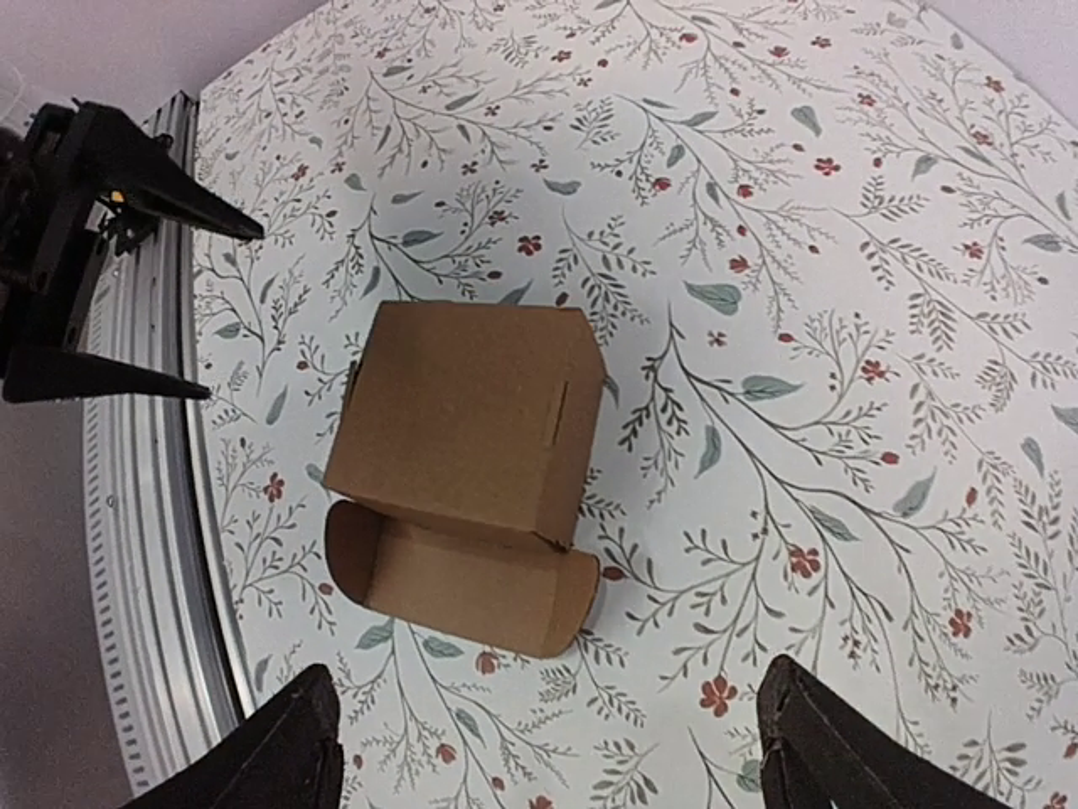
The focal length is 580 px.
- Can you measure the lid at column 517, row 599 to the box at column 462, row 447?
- It's about 8.8 cm.
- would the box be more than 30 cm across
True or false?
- False
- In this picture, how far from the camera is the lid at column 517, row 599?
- 27.7 cm.
